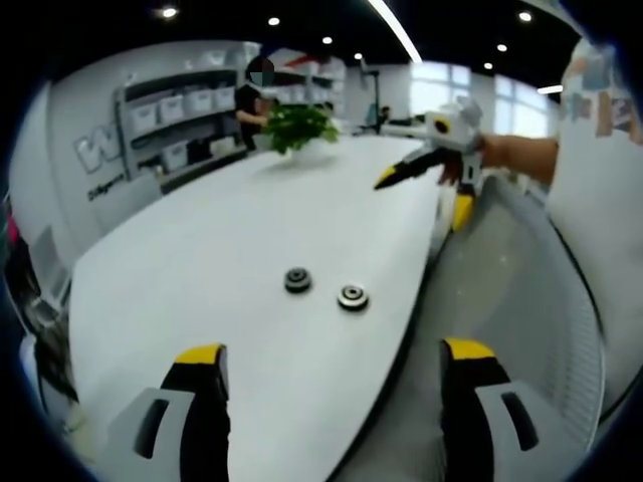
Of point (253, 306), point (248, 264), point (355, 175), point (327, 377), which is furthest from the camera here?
point (355, 175)

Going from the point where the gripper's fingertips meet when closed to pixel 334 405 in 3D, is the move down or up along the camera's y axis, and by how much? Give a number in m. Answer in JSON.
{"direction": "down", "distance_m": 0.110}

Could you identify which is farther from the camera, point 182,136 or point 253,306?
point 182,136

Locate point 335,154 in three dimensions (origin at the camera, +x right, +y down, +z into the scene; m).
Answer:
(0.030, -0.510, 1.102)

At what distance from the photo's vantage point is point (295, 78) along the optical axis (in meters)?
2.65

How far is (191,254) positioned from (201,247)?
0.101ft

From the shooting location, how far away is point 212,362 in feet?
0.26

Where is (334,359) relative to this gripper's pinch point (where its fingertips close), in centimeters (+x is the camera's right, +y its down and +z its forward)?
(0.2, 7.5, 11.2)

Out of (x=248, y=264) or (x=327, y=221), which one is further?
(x=327, y=221)

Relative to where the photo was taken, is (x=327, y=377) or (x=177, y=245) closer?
(x=327, y=377)

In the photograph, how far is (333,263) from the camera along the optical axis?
1.213 ft

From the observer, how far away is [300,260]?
0.38m

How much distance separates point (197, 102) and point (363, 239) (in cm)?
220.7

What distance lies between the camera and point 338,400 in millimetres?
187

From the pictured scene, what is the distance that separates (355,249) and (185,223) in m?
0.53

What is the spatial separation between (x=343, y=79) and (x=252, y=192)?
14.070 feet

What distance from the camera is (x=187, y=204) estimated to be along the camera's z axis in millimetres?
698

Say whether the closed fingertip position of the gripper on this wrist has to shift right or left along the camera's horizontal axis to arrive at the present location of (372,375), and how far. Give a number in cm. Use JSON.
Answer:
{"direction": "right", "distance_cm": 4.5}

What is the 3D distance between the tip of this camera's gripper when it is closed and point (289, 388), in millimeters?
139

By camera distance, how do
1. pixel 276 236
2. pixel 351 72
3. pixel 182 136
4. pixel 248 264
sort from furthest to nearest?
1. pixel 351 72
2. pixel 182 136
3. pixel 276 236
4. pixel 248 264

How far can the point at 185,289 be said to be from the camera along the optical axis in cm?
32.8

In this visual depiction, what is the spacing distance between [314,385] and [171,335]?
236 millimetres

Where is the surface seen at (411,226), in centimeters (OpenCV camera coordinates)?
(18.3, -4.5, 45.3)

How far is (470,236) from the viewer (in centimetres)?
28.9

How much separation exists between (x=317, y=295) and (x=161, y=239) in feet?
1.71

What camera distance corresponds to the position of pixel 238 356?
0.754ft

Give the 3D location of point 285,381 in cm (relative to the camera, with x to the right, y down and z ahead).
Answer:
(-5.0, 15.4, 20.7)
